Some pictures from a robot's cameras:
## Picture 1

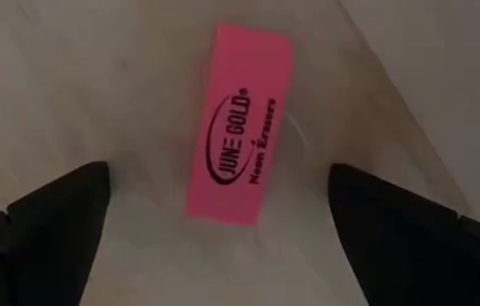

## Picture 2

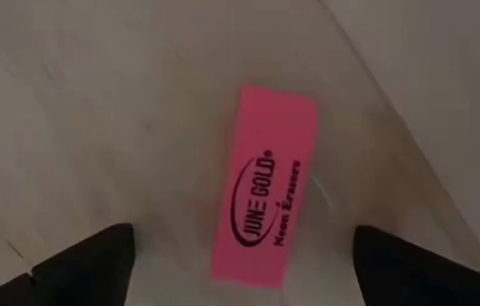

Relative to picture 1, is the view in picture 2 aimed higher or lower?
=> higher
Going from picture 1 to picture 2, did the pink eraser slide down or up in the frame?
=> down
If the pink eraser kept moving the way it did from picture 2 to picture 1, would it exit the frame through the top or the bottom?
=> the top
